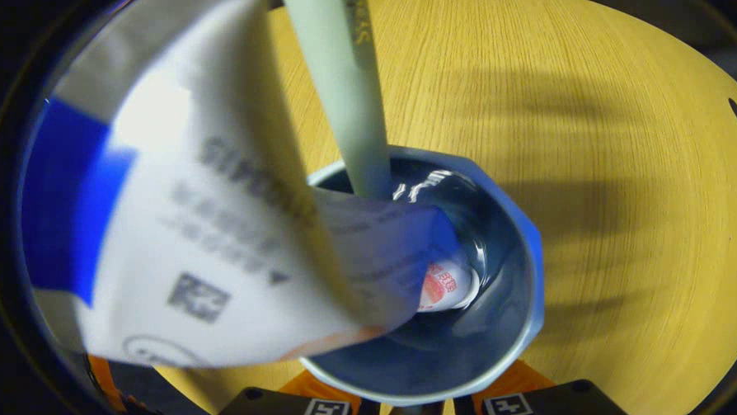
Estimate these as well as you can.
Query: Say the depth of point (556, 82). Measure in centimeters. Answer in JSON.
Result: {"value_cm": 14.1}
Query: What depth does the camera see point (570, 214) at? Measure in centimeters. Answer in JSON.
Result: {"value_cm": 12.6}
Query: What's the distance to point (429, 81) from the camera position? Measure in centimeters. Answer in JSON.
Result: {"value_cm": 17.7}
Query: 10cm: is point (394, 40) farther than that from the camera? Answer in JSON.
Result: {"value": true}
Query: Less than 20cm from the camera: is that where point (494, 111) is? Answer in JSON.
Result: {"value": true}
